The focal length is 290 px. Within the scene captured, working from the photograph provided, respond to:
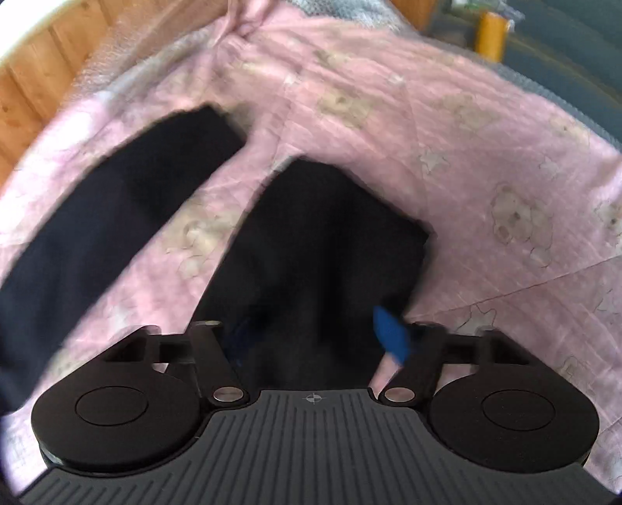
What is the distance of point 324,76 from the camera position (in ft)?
1.057

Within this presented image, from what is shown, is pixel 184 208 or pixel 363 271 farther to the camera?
pixel 184 208

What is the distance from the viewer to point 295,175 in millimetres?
212

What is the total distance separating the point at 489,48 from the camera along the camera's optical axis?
0.716m

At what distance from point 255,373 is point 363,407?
11.1cm

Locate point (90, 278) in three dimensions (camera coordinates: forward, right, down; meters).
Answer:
(0.194, -0.197, 0.031)

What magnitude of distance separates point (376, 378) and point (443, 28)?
4.090 feet

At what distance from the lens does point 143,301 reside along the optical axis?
18.9 centimetres

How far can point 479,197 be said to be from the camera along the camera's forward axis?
0.202 m

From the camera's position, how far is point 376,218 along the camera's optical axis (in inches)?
7.62

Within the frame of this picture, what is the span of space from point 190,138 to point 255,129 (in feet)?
0.222

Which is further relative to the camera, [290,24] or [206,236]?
[290,24]

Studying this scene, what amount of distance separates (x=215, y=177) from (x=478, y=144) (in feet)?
0.806

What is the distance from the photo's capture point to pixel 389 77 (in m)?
0.311

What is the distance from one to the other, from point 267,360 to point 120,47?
0.521 meters

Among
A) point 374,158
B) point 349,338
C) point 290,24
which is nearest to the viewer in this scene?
point 349,338

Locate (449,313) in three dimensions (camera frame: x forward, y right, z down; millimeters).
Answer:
(161, 81, 43)

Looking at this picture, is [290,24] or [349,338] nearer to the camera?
[349,338]

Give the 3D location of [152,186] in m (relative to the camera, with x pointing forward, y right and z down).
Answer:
(0.227, -0.148, -0.051)

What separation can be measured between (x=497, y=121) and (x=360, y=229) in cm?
21.4

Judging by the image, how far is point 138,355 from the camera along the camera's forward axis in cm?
7.4

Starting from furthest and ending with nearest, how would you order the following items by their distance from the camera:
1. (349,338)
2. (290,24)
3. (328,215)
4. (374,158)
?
(290,24), (374,158), (328,215), (349,338)

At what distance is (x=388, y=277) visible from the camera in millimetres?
167
